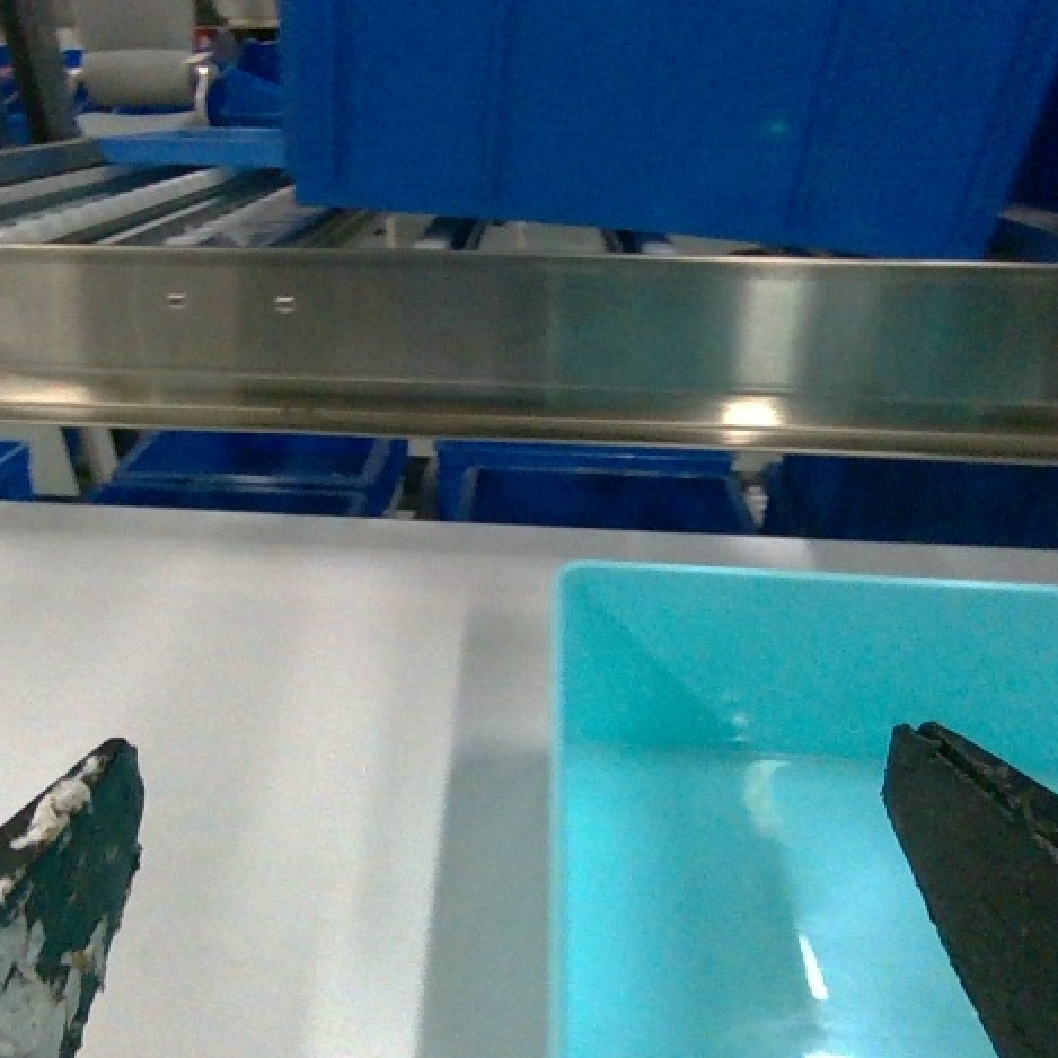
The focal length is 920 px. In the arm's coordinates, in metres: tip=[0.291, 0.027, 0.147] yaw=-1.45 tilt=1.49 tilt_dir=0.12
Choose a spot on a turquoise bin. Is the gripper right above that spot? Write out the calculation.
Turquoise bin: pixel (747, 937)
Spot straight below the gripper: below the picture
Gap right in the picture ≈ 0.102 m
Gap up in the picture ≈ 0.126 m
Picture right, in the arm's axes = (cos(yaw), sin(yaw)) = (cos(-1.45), sin(-1.45)) = (0.121, -0.993)
Picture up, in the arm's axes = (-sin(yaw), cos(yaw)) = (0.993, 0.121)
Move = gap right × picture right + gap up × picture up = 0.102 × (0.121, -0.993) + 0.126 × (0.993, 0.121) = (0.137, -0.086) m
Target = tip + move = (0.291, 0.027) + (0.137, -0.086) = (0.428, -0.059) m
Distance to move = √(0.137² + (-0.086)²) = 0.162 m
Lined up (within 0.02 m)? 0.162 ≥ 0.02, so no
